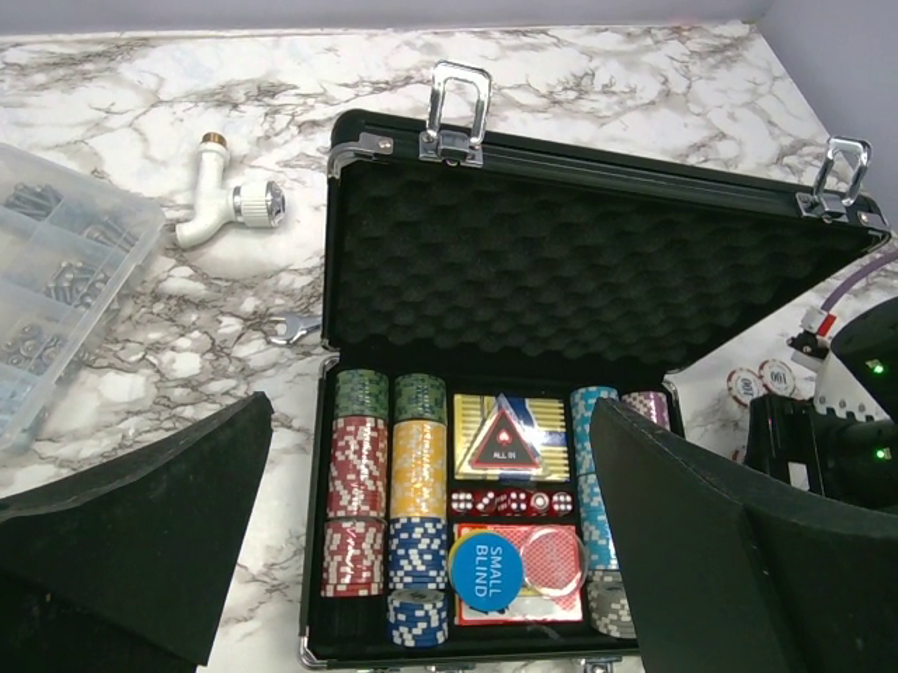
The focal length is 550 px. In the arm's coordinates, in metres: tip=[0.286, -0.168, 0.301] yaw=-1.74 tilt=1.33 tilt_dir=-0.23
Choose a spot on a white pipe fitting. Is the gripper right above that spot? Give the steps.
White pipe fitting: pixel (254, 204)
Spot straight below the gripper: (357, 526)
Error right in the image ≈ -0.101 m
Error up in the image ≈ 0.249 m
Image right, in the arm's axes = (cos(yaw), sin(yaw)) = (cos(-1.74), sin(-1.74)) = (-0.168, -0.986)
Image up, in the arm's axes = (-sin(yaw), cos(yaw)) = (0.986, -0.168)
Move = error right × image right + error up × image up = -0.101 × (-0.168, -0.986) + 0.249 × (0.986, -0.168) = (0.262, 0.058) m
Target = tip + move = (0.286, -0.168) + (0.262, 0.058) = (0.548, -0.110) m
Distance to move = √(0.262² + 0.058²) = 0.268 m
Lined up (within 0.02 m)? 0.268 ≥ 0.02, so no
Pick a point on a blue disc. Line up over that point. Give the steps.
Blue disc: pixel (487, 567)
Spot straight below the gripper: (357, 526)
Error right in the image ≈ 0.090 m
Error up in the image ≈ -0.023 m
Image right, in the arm's axes = (cos(yaw), sin(yaw)) = (cos(-1.74), sin(-1.74)) = (-0.168, -0.986)
Image up, in the arm's axes = (-sin(yaw), cos(yaw)) = (0.986, -0.168)
Move = error right × image right + error up × image up = 0.090 × (-0.168, -0.986) + (-0.023) × (0.986, -0.168) = (-0.038, -0.085) m
Target = tip + move = (0.286, -0.168) + (-0.038, -0.085) = (0.248, -0.253) m
Distance to move = √((-0.038)² + (-0.085)²) = 0.093 m
Lined up before moving (within 0.02 m)? 0.093 ≥ 0.02, so no
